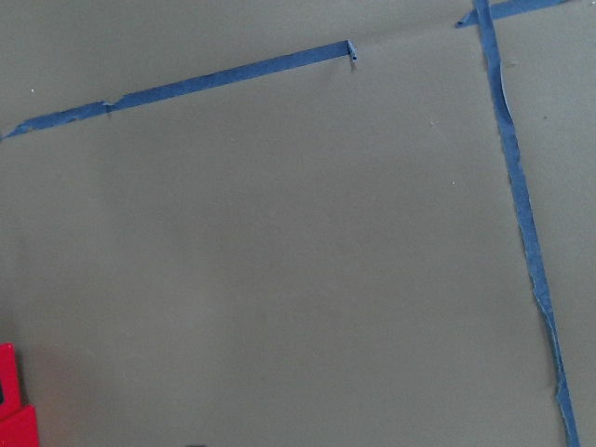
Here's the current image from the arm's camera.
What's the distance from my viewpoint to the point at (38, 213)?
approximately 32.2 cm

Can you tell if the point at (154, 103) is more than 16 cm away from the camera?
yes

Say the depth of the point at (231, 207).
approximately 30.7 cm

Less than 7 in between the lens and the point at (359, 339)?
no

